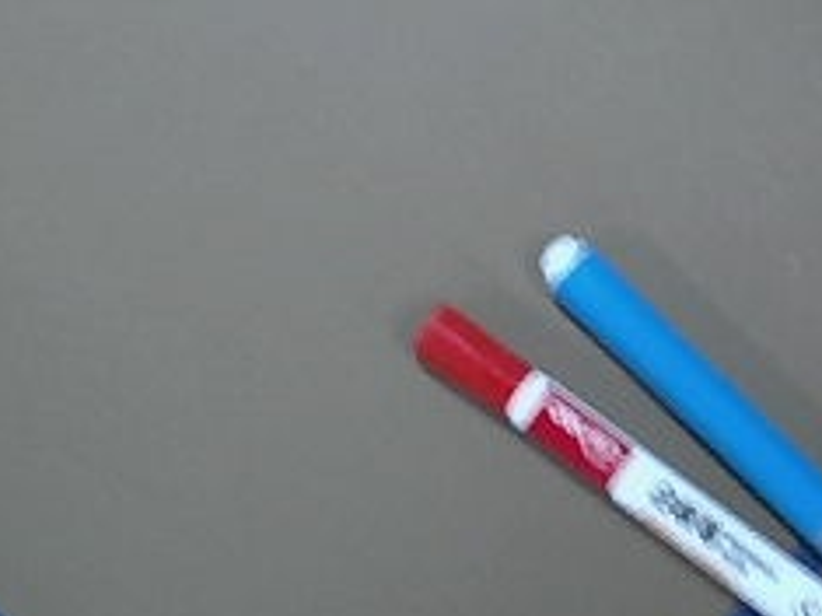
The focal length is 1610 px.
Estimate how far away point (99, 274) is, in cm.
44.0
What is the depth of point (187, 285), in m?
0.44
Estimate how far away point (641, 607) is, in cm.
43.1
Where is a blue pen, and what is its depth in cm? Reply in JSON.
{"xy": [592, 288], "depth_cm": 41.8}
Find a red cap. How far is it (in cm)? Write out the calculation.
Pixel: (459, 351)
Opposite edges: (423, 324), (513, 391)
Apparent size = √((513 - 423)² + (391 - 324)²) = 112 px
Real size ≈ 2.9 cm
Depth = focal length × real size / apparent size = 1610 × 2.9 / 112 = 41.7 cm
